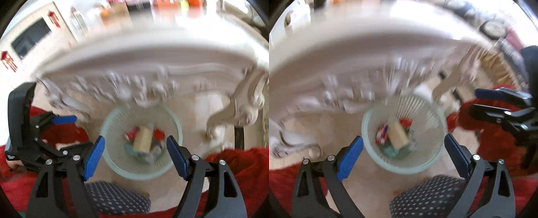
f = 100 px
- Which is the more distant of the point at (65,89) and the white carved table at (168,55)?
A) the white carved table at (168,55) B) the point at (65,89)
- B) the point at (65,89)
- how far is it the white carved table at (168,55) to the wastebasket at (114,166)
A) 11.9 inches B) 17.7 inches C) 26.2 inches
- A) 11.9 inches
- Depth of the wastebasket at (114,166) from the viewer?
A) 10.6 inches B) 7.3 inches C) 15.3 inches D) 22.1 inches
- A) 10.6 inches
